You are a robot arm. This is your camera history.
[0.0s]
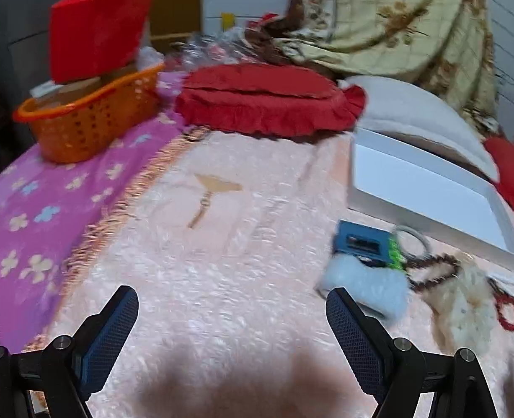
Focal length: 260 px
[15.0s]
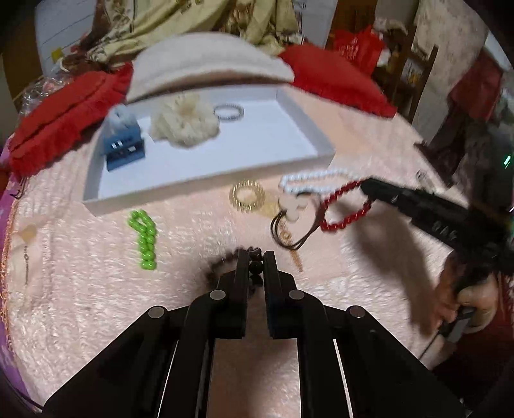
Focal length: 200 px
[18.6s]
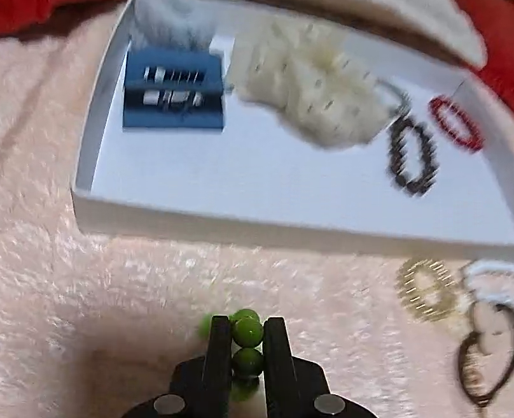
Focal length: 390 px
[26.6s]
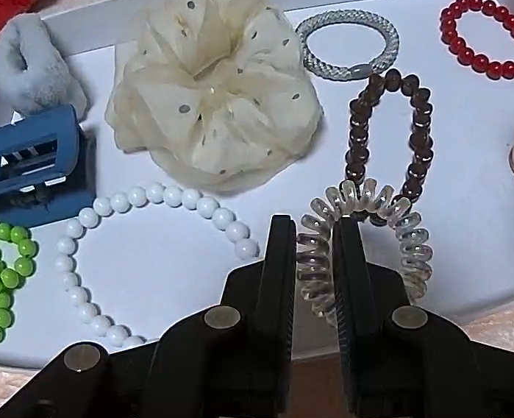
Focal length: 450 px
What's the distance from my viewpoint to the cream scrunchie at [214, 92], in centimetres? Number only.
19.6
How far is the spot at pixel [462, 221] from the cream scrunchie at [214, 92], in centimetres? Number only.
12.4
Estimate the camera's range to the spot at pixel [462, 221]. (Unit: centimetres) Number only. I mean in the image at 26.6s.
18.5
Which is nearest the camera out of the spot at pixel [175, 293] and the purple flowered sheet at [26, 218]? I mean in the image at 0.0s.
spot at pixel [175, 293]
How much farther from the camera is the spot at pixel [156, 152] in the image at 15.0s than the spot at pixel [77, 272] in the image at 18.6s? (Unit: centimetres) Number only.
8.4
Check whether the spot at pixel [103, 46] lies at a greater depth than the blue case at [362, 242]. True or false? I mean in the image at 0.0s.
True.
